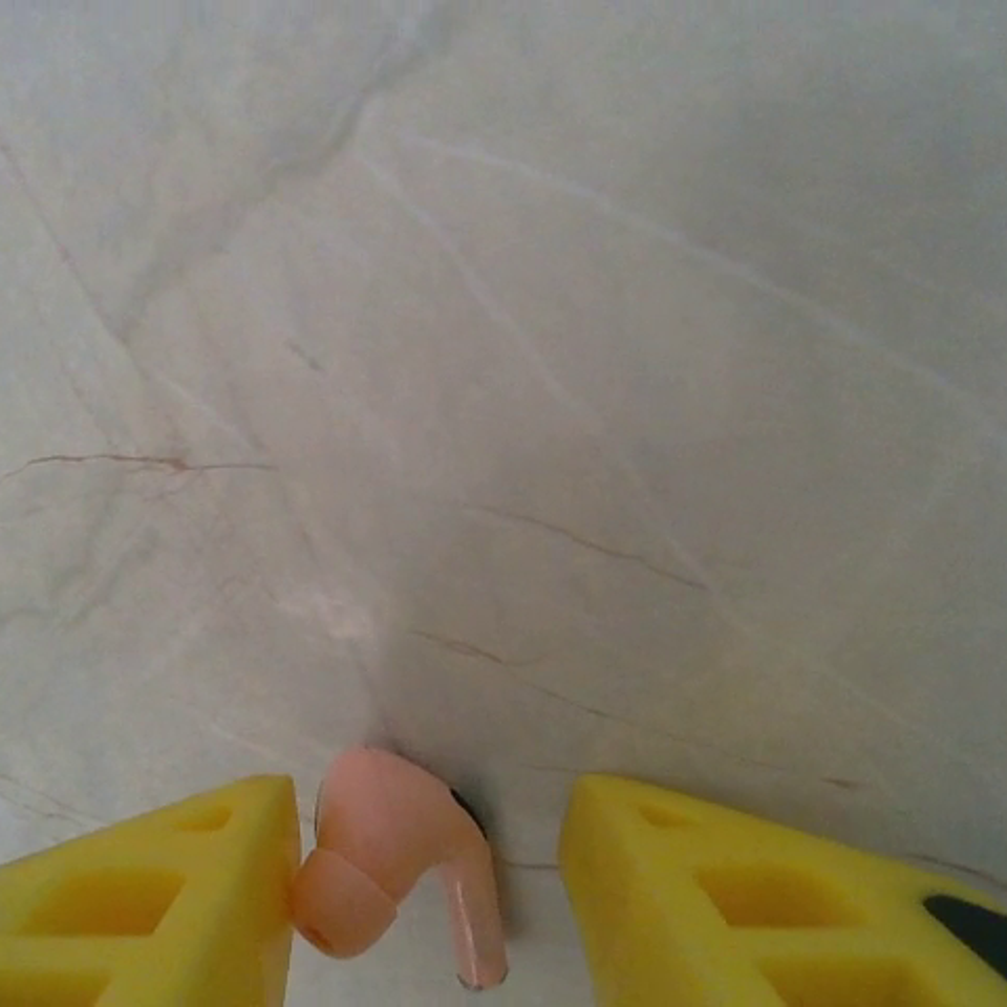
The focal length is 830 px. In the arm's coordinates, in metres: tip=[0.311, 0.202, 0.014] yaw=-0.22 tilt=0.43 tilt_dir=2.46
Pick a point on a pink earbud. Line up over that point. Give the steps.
Pink earbud: at (389, 819)
Where the gripper would land: (437, 817)
Gap right in the picture ≈ -0.004 m
Gap up in the picture ≈ 0.001 m
Picture right, in the arm's axes = (cos(yaw), sin(yaw)) = (cos(-0.22), sin(-0.22)) = (0.976, -0.218)
Picture up, in the arm's axes = (-sin(yaw), cos(yaw)) = (0.218, 0.976)
Move = gap right × picture right + gap up × picture up = -0.004 × (0.976, -0.218) + 0.001 × (0.218, 0.976) = (-0.004, 0.002) m
New position = tip + move = (0.311, 0.202) + (-0.004, 0.002) = (0.307, 0.204) m
Distance to move = √((-0.004)² + 0.002²) = 0.004 m
Lined up to begin with (within 0.02 m)? 0.004 < 0.02, so yes
